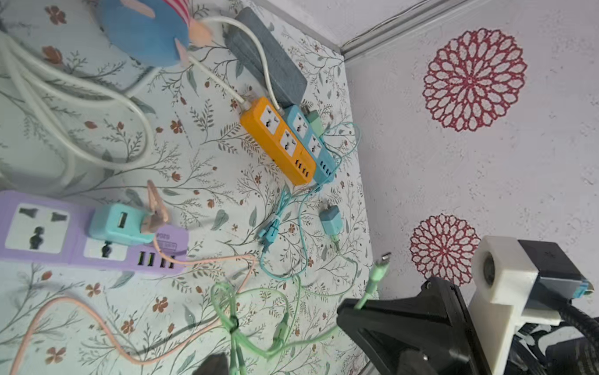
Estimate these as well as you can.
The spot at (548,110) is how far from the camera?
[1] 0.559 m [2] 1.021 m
1

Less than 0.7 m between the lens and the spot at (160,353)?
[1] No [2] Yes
2

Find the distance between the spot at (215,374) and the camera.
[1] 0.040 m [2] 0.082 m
2

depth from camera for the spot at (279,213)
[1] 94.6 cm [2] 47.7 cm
2

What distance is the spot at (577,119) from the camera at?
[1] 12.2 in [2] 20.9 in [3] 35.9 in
2

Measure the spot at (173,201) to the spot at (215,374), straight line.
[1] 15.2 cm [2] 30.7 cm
2

